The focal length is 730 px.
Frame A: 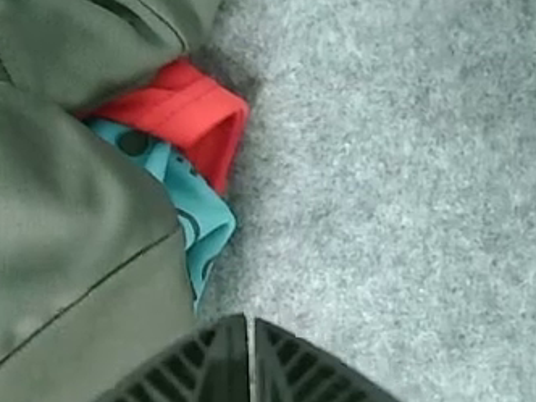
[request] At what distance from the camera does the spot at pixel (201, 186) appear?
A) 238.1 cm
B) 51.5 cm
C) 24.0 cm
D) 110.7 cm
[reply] C)
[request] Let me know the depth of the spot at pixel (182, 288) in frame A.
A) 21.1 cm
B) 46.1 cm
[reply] A)
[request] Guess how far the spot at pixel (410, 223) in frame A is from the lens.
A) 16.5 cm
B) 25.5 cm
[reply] B)
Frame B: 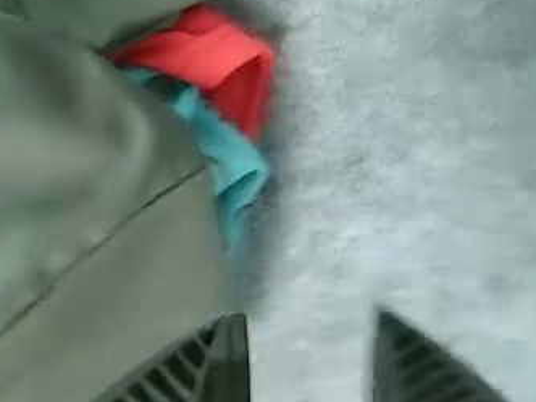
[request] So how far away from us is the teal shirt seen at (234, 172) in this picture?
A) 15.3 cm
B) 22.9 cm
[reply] B)
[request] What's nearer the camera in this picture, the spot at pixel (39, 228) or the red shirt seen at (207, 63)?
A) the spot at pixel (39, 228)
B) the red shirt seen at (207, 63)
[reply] A)
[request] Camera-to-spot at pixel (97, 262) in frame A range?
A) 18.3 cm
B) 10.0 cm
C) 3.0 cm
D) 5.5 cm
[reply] A)
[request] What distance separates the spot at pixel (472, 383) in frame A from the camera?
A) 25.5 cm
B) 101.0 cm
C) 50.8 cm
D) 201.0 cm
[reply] A)
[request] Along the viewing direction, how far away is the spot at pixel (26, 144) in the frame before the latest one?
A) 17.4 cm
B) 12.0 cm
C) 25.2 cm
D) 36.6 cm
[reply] A)
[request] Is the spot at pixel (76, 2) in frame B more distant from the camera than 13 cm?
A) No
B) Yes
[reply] B)
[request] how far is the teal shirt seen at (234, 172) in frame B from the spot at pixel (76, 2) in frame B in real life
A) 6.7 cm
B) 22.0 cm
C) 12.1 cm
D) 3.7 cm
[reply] A)
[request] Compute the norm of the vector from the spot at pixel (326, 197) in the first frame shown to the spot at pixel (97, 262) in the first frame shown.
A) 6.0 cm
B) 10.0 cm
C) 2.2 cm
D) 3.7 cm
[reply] B)
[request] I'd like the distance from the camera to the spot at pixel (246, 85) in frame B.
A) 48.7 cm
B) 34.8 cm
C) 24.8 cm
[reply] C)
